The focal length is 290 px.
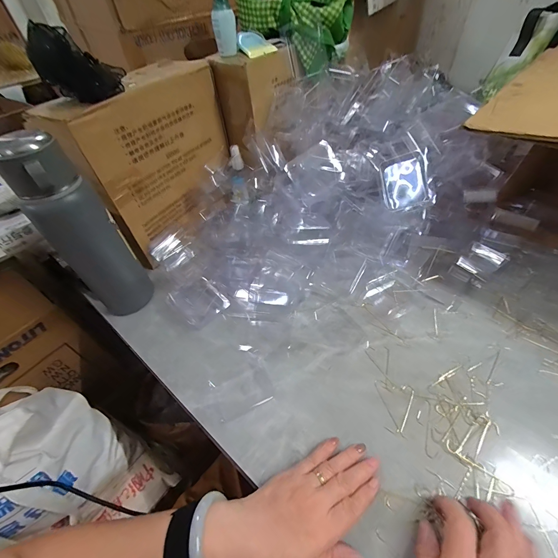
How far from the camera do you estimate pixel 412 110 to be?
554 millimetres

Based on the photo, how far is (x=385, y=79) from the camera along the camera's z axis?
1.705ft

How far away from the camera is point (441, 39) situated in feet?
2.563

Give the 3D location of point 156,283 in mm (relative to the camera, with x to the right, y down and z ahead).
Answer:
(-227, 8, 529)

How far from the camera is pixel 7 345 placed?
1.644 feet

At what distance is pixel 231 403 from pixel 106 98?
1.504 feet

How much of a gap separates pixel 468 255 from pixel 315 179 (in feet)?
0.978

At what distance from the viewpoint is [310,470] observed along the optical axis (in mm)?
298

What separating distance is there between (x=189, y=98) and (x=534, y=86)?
1.811ft

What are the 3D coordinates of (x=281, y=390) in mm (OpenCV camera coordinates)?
(3, 147, 377)

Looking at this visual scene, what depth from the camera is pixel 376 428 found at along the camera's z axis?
0.335 meters

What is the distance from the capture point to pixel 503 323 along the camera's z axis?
0.417m

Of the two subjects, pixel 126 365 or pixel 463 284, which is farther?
pixel 126 365

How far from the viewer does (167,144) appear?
49.2 centimetres

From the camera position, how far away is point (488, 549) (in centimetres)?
23.1

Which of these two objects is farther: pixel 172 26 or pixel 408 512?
pixel 172 26

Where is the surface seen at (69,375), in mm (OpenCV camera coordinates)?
(-453, 210, 619)

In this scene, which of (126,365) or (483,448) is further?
(126,365)

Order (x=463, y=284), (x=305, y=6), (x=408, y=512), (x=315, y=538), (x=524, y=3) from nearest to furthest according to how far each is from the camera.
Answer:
(x=315, y=538) → (x=408, y=512) → (x=463, y=284) → (x=305, y=6) → (x=524, y=3)

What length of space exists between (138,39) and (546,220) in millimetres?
885

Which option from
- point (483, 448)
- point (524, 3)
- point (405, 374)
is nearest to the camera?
point (483, 448)

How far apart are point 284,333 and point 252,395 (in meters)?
0.102

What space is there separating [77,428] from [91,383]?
0.202m
